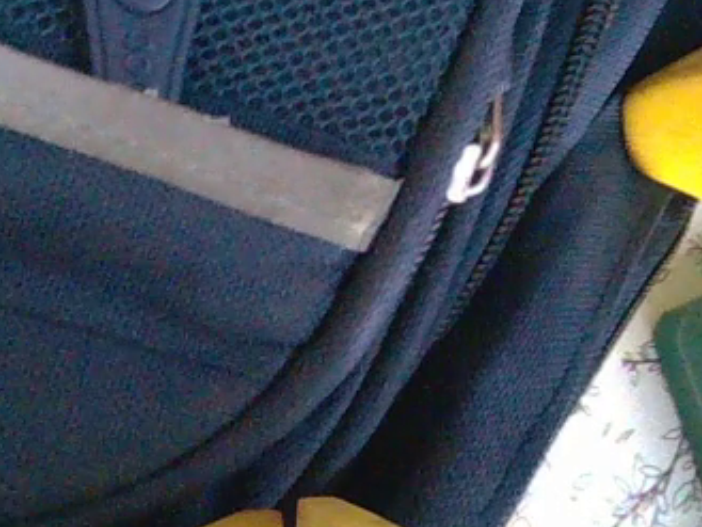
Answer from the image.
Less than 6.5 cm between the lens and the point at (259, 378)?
No
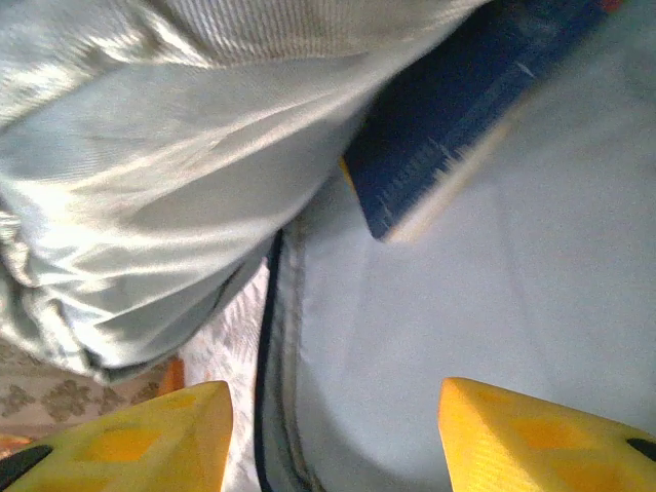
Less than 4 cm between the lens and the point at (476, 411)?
No
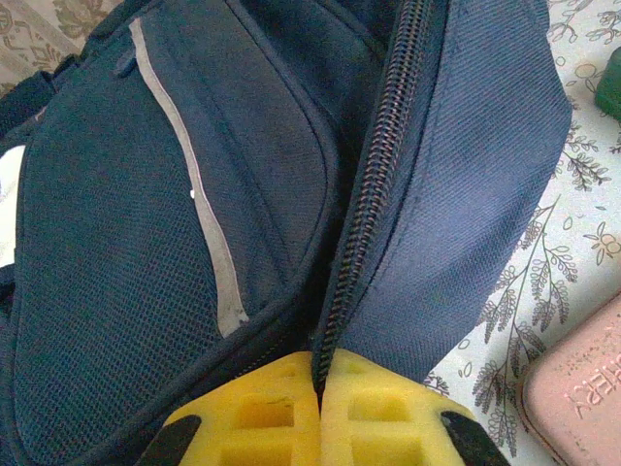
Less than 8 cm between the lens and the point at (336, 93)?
No
